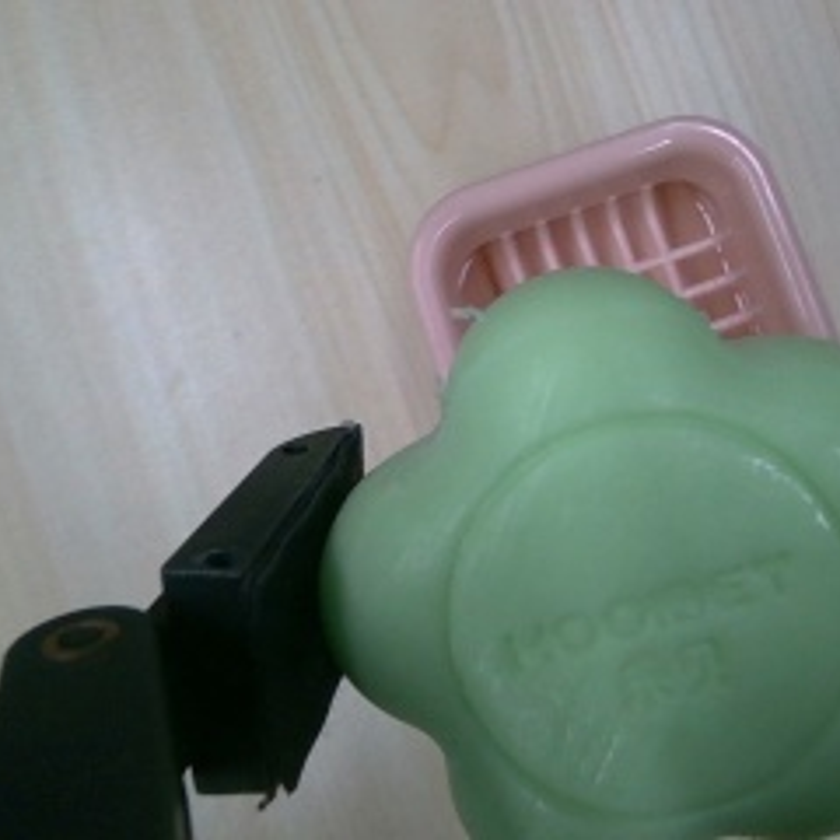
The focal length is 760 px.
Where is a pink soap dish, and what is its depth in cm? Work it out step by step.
Location: (659, 204)
Edge pixels: (415, 260), (788, 223)
Span in the image = sqrt((788 - 415)^2 + (260 - 223)^2) = 375 px
Physical span: about 8.2 cm
Depth = focal length * physical span / span in the image = 760 * 8.2 / 375 = 16.6 cm
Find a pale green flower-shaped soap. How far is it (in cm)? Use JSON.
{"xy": [628, 558], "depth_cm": 6.7}
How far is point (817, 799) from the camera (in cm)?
7.1
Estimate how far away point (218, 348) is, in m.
0.198
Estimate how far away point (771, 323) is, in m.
0.175
